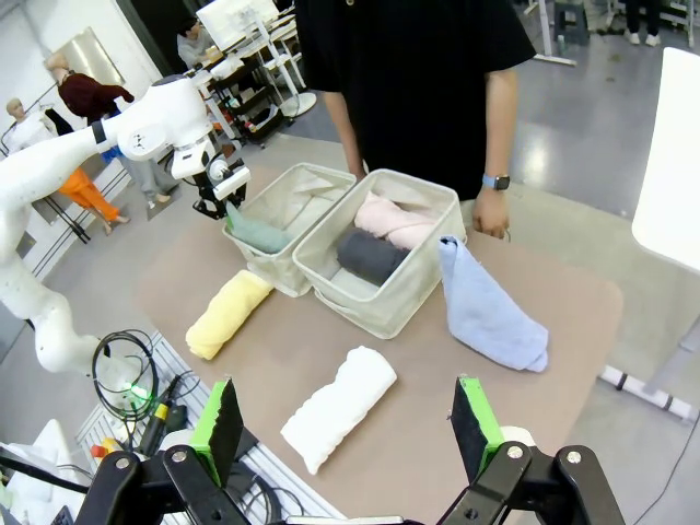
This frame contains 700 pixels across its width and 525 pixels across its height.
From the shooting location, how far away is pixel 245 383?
78.1 centimetres

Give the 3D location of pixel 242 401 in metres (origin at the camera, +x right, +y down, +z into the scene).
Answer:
(-0.218, 0.267, 0.757)

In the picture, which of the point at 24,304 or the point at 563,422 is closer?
the point at 563,422

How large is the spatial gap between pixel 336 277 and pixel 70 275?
362.8cm

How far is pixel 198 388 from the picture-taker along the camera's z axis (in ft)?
3.275

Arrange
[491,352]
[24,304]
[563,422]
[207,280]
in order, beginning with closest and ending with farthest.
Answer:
[563,422] < [491,352] < [24,304] < [207,280]

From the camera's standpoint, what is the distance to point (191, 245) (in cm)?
114.9

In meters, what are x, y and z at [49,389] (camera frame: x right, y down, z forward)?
(-2.345, 0.939, 2.382)

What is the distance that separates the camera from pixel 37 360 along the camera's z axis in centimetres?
267.4

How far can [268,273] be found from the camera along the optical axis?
0.901 meters

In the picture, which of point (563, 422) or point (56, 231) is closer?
point (563, 422)

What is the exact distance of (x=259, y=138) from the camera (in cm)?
320.4

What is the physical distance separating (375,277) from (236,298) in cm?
30.6

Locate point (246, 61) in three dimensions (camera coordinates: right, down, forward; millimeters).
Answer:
(-880, -1767, 2998)

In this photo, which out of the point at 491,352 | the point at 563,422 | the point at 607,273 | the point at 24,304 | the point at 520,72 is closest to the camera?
the point at 563,422

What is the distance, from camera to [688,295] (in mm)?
1339

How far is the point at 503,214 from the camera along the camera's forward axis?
83.3 cm

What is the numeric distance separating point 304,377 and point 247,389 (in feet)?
0.425

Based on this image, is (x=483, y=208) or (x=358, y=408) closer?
(x=358, y=408)

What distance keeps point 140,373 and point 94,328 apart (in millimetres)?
2019

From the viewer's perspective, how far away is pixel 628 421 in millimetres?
1205

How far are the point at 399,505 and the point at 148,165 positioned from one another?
3.252 meters

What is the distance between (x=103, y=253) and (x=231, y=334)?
3132mm
